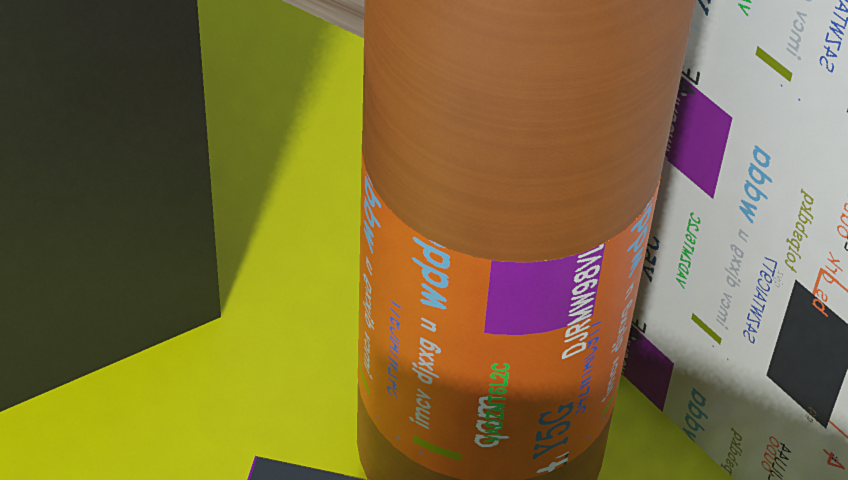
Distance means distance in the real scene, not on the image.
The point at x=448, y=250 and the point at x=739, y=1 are 0.11 metres apart.
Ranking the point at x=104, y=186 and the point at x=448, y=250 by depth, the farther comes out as the point at x=104, y=186.
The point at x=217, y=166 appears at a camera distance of 0.76 metres.
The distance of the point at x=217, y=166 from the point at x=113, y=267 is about 0.11 metres.
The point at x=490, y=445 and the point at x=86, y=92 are 0.17 metres apart.
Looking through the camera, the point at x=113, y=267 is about 0.66 metres away.
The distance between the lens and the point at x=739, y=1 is 0.54 metres.
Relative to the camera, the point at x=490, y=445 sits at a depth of 0.61 metres.
